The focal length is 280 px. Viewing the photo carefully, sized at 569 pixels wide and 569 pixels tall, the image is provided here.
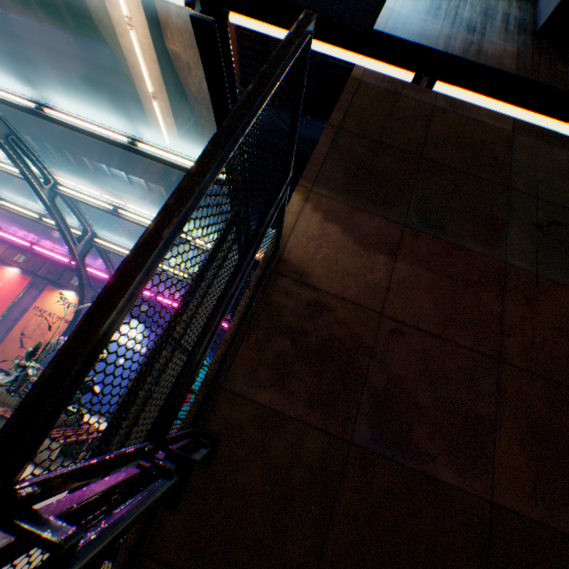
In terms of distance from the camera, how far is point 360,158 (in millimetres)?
4676

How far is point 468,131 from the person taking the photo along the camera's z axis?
5.22m

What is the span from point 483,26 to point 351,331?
8524 millimetres

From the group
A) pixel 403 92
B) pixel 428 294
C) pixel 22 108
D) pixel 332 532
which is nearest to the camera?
pixel 332 532

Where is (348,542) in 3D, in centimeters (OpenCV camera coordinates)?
(60, 242, 267)

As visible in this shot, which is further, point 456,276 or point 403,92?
point 403,92

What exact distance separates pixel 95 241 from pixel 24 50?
14.2 m

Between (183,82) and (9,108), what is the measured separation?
16.3 m

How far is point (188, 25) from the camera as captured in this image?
961 centimetres

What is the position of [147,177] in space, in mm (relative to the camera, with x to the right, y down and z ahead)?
(-9634, -7514, 19953)

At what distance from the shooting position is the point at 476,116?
5.42 metres

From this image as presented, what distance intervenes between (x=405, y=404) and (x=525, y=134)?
565 centimetres

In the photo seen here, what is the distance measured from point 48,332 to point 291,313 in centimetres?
1625

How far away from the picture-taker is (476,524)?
2.82 metres

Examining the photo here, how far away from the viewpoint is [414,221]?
426 cm

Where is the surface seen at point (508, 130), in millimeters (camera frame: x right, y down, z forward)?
(4194, -2893, 5336)

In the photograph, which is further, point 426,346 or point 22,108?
point 22,108

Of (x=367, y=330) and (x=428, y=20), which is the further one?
(x=428, y=20)

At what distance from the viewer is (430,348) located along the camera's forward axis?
350cm

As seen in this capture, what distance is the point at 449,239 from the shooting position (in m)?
4.19

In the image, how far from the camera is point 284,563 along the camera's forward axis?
2564 millimetres

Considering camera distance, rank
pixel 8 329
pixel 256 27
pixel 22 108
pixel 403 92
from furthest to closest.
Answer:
pixel 8 329 → pixel 22 108 → pixel 403 92 → pixel 256 27

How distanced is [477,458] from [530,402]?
0.99 metres
